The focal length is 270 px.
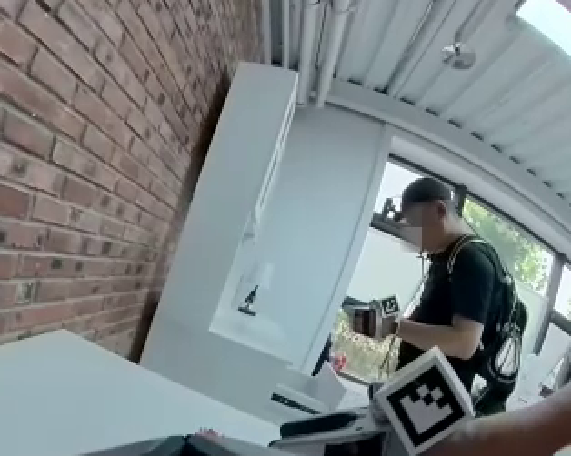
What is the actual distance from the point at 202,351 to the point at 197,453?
105.7 cm

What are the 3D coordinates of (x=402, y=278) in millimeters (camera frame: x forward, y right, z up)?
(2900, 1221, -472)

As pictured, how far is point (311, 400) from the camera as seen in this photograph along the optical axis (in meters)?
1.03

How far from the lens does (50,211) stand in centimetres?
41.7

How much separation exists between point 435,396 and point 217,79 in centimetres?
131.1

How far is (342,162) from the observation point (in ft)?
8.36

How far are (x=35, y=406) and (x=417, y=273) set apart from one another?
3213mm

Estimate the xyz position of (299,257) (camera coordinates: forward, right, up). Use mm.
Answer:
(2347, 116, -236)

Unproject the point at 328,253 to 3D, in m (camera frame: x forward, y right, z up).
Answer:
(2.393, 0.358, -0.205)

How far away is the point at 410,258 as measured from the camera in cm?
293.2

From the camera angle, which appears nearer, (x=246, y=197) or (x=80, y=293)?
(x=80, y=293)

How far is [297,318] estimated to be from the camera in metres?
2.26

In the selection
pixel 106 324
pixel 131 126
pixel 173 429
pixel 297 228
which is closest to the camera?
pixel 173 429

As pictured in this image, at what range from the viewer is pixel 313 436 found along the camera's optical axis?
0.22m

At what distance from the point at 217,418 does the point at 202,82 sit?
113.2 cm

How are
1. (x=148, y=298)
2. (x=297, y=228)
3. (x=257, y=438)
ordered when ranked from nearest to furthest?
(x=257, y=438), (x=148, y=298), (x=297, y=228)

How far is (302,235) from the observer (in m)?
2.38

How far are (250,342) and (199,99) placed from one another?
1008 mm

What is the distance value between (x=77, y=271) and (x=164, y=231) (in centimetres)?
53.0

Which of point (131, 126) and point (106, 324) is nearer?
point (131, 126)

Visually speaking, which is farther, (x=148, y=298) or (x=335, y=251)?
(x=335, y=251)

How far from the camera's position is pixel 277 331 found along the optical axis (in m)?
1.63

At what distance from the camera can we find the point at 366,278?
2.83 m
